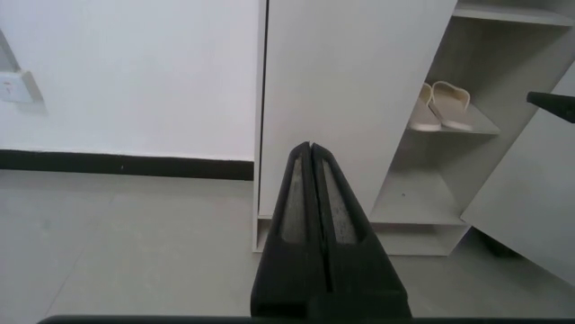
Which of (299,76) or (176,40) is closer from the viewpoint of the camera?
(299,76)

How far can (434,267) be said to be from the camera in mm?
646

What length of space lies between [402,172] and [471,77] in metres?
0.232

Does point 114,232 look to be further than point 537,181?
Yes

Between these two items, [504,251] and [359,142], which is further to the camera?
[504,251]

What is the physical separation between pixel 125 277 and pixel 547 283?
2.959ft

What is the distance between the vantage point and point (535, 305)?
60.5 centimetres

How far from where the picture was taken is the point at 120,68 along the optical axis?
588mm

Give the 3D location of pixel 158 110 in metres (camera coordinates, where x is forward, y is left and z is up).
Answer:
(0.644, 0.279, 0.120)

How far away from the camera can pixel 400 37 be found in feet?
1.143

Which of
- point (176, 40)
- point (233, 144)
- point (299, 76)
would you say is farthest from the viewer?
point (233, 144)

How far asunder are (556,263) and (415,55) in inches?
17.74

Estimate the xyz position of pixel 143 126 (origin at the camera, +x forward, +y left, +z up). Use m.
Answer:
(0.664, 0.323, 0.087)

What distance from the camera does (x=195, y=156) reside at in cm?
71.5

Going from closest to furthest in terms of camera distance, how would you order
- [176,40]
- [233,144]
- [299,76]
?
[299,76] → [176,40] → [233,144]

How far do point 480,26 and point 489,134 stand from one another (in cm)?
20.7

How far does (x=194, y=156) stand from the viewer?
71.4 cm

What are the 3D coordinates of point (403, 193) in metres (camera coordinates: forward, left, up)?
(0.612, -0.251, -0.062)

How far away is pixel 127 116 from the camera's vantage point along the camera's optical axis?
649mm

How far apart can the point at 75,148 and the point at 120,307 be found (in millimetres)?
397

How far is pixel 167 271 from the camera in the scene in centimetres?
57.2

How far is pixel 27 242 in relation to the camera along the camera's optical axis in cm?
58.8

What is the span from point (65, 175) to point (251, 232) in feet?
1.586
